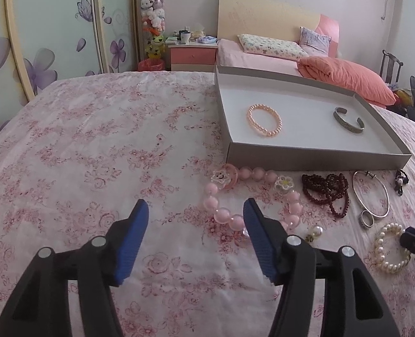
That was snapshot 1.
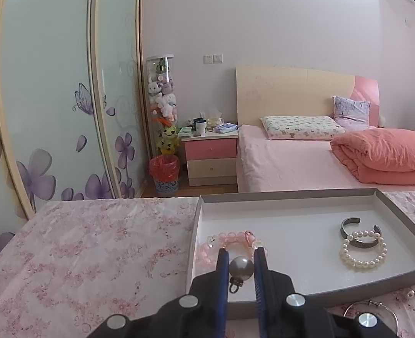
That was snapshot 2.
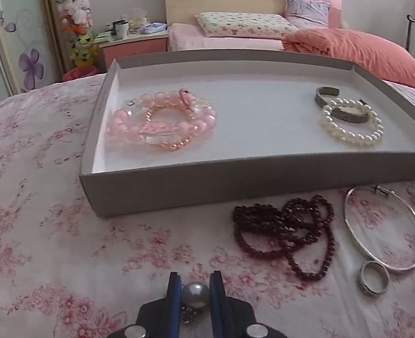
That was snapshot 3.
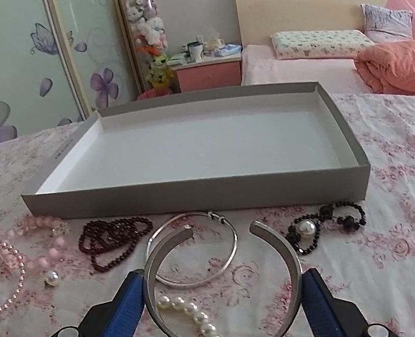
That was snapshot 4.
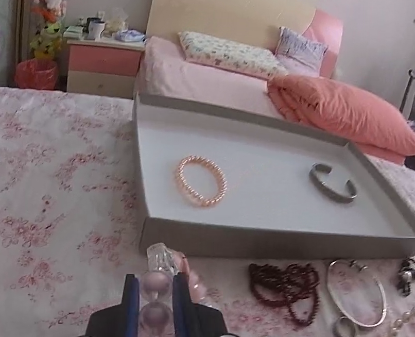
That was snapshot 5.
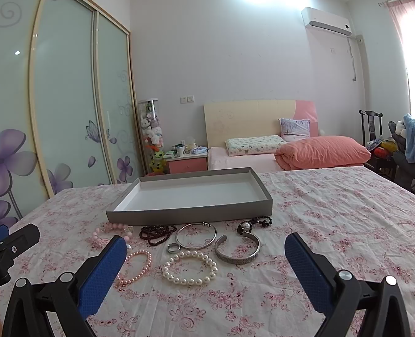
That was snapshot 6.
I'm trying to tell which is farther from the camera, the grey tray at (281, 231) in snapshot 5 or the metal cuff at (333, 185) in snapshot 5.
the metal cuff

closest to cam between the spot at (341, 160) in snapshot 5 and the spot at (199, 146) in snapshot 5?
the spot at (199, 146) in snapshot 5

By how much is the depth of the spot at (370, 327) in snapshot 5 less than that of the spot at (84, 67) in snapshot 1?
746 millimeters

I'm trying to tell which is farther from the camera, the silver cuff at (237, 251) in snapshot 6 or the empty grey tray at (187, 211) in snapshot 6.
the empty grey tray

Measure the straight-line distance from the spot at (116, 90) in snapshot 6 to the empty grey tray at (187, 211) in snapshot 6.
1974 millimeters

